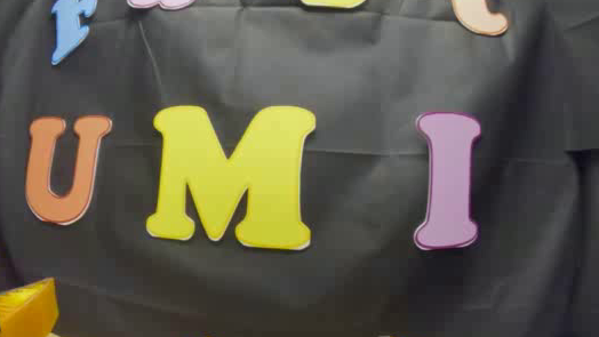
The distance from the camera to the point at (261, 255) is 76.8 cm.
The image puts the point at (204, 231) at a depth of 78.5 cm.
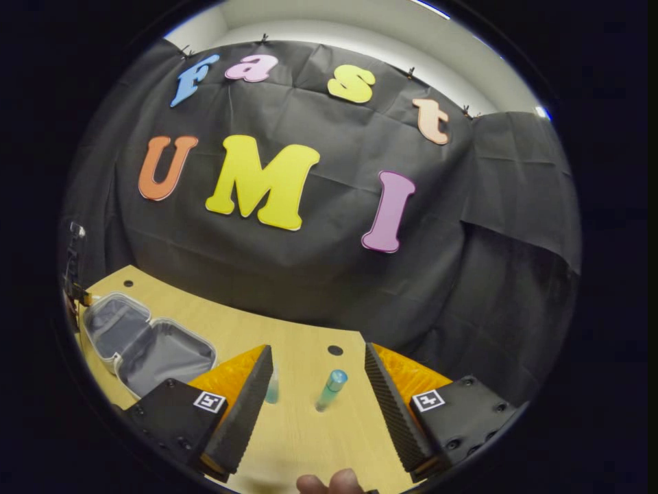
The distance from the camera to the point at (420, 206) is 80.7 cm.
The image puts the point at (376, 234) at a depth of 79.5 cm.
